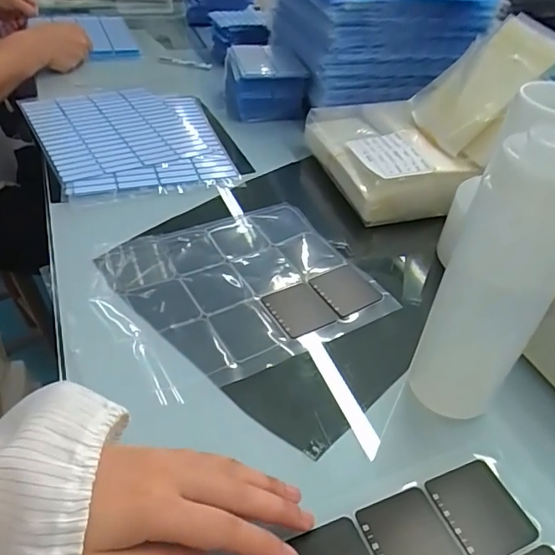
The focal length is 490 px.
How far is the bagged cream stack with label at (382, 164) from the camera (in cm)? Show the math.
Edge pixels: (321, 165), (477, 166)
Actual size ~ 19.4 cm
Apparent size = sqrt((477 - 321)**2 + (166 - 165)**2) = 156 px
Distance = focal length * actual size / apparent size = 490 * 19.4 / 156 = 60.9 cm
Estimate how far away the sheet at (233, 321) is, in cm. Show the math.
Edge pixels: (95, 259), (398, 306)
Actual size ~ 28.8 cm
Apparent size = sqrt((398 - 95)**2 + (306 - 259)**2) = 307 px
Distance = focal length * actual size / apparent size = 490 * 28.8 / 307 = 46.0 cm
